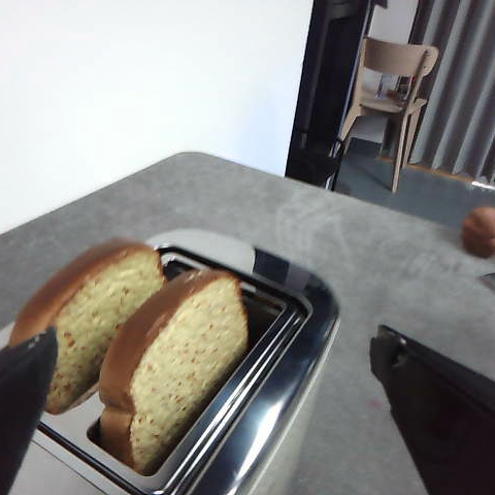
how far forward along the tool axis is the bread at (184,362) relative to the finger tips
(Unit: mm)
Around 83 mm to go.
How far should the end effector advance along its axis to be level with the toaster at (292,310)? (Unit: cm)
Roughly 14.8 cm ahead of the tips.
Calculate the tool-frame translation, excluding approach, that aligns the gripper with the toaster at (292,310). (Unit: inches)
Move the gripper 1.9 in right and 2.7 in down.
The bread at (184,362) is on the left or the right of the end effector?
Left.
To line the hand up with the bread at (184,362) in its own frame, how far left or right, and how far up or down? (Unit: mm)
The alignment correction needed for the bread at (184,362) in the gripper's own frame is 16 mm left and 63 mm down.
